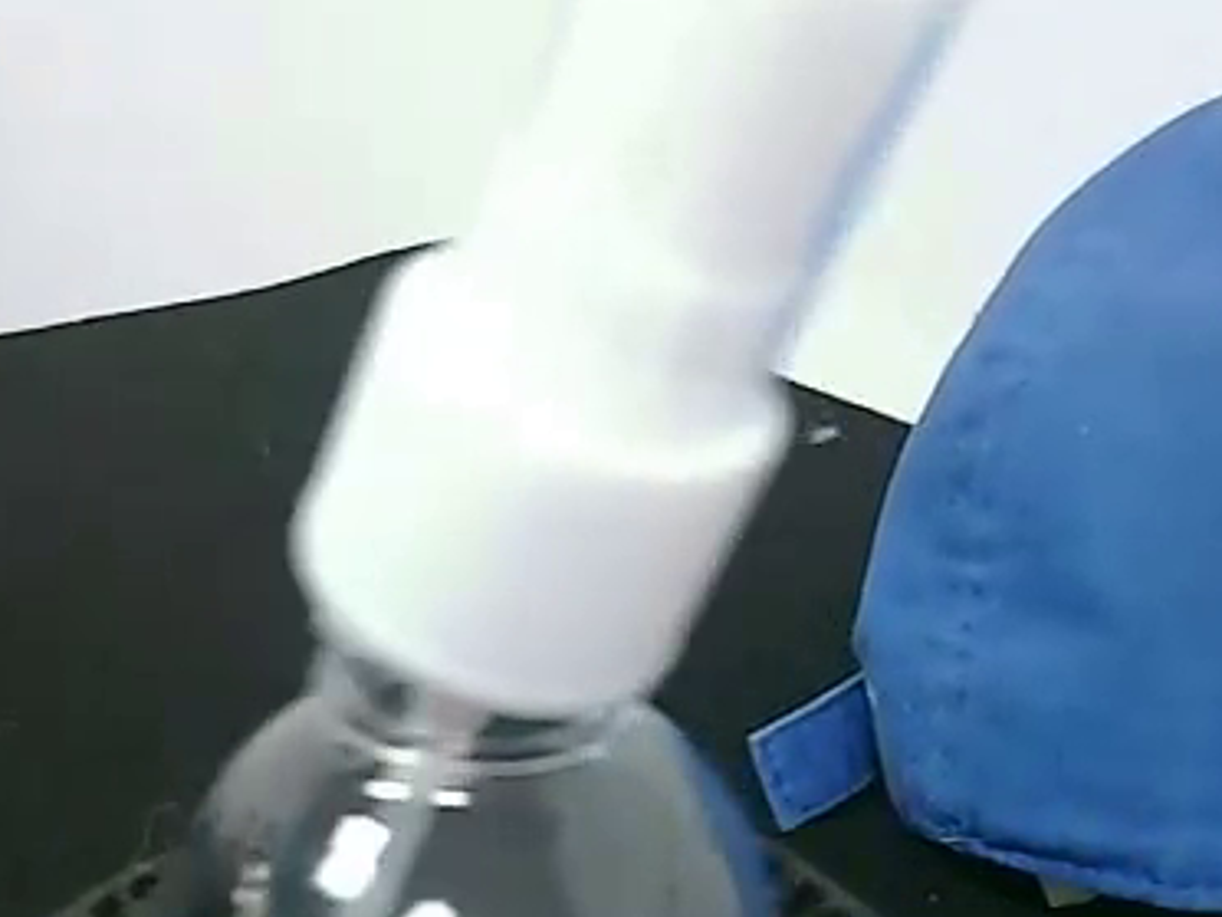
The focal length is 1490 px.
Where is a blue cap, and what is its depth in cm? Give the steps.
Position in the image: (1213, 580)
Edges: (1113, 162), (1113, 898)
Apparent span = 898 - 162 = 736 px
True span ≈ 11.2 cm
Depth = focal length * true span / apparent span = 1490 * 11.2 / 736 = 22.7 cm
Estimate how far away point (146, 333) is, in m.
0.392
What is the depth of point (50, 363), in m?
0.374
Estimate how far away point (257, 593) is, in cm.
28.5
